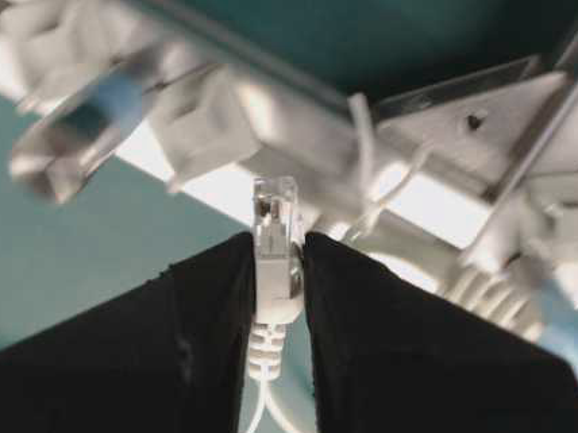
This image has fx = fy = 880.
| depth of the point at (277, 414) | 9.4 inches |
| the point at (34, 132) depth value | 5.6 inches |
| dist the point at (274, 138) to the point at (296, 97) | 0.4 inches |
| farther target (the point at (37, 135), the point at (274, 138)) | the point at (274, 138) |
